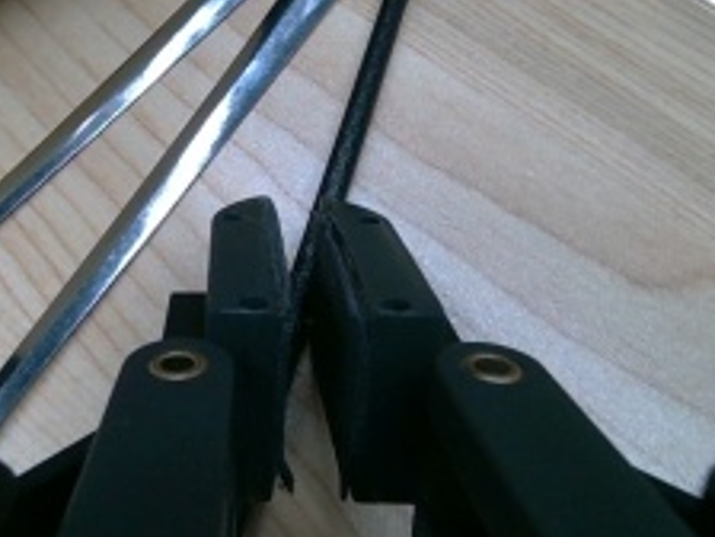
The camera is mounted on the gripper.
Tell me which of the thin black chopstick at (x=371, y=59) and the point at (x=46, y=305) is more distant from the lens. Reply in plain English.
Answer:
Between the thin black chopstick at (x=371, y=59) and the point at (x=46, y=305), the one lying at greater depth is the thin black chopstick at (x=371, y=59).
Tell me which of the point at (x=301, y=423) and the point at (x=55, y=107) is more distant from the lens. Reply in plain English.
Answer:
Between the point at (x=301, y=423) and the point at (x=55, y=107), the one lying at greater depth is the point at (x=55, y=107).
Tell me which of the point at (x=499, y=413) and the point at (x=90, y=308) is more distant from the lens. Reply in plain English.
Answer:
Between the point at (x=499, y=413) and the point at (x=90, y=308), the one lying at greater depth is the point at (x=90, y=308).
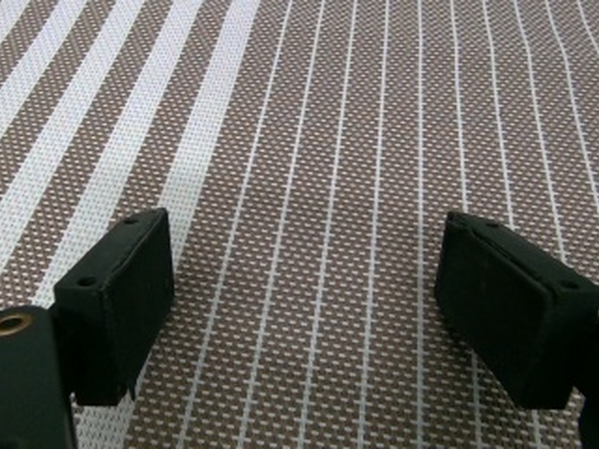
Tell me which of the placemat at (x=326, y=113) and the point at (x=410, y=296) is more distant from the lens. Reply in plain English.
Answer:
Between the placemat at (x=326, y=113) and the point at (x=410, y=296), the one lying at greater depth is the placemat at (x=326, y=113).
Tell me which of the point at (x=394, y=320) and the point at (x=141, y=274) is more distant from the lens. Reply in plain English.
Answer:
Between the point at (x=394, y=320) and the point at (x=141, y=274), the one lying at greater depth is the point at (x=394, y=320).
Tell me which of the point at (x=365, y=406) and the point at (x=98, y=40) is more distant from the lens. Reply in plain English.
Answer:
Between the point at (x=365, y=406) and the point at (x=98, y=40), the one lying at greater depth is the point at (x=98, y=40).
